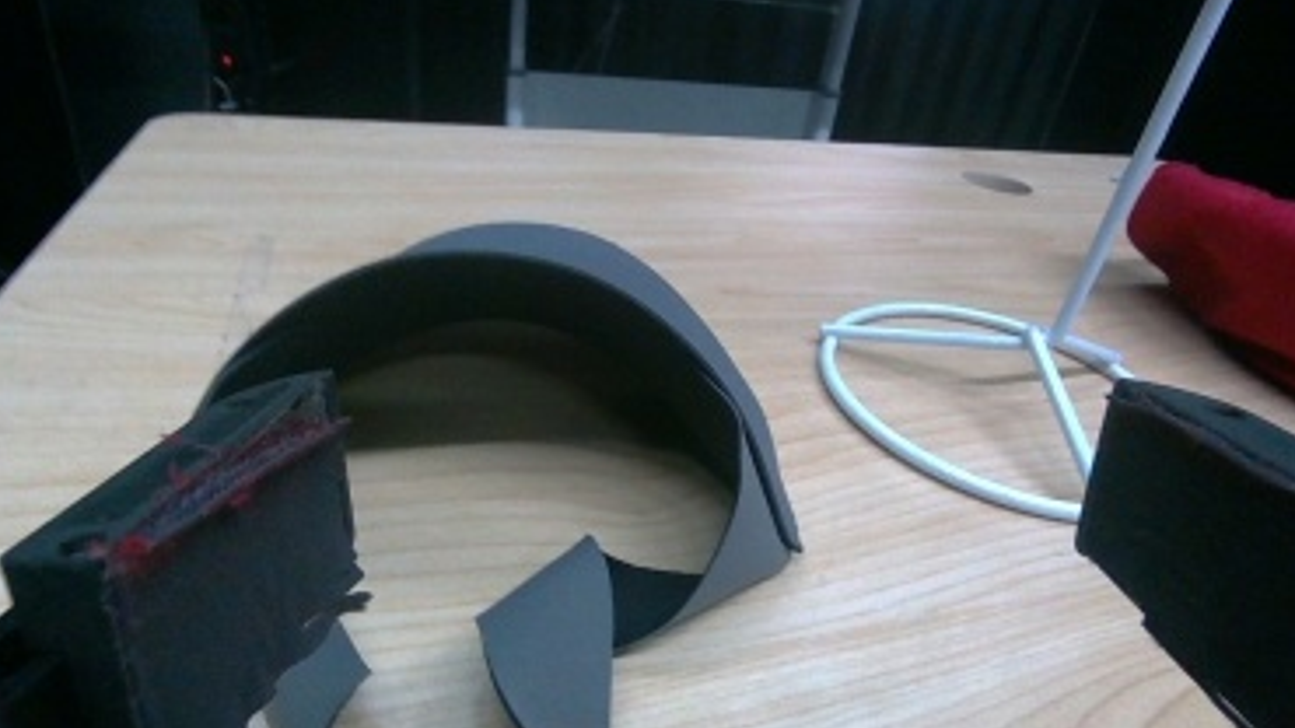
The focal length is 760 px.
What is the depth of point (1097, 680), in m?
0.181
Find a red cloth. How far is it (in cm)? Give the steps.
Position in the image: (1268, 264)
Opposite edges: (1247, 360), (1289, 201)
Span in the image = √((1289 - 1247)² + (360 - 201)²) = 164 px
Actual span ≈ 7.1 cm
Distance = focal length × actual span / span in the image = 760 × 7.1 / 164 = 32.9 cm
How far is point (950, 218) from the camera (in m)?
0.465
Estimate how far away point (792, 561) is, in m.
0.203
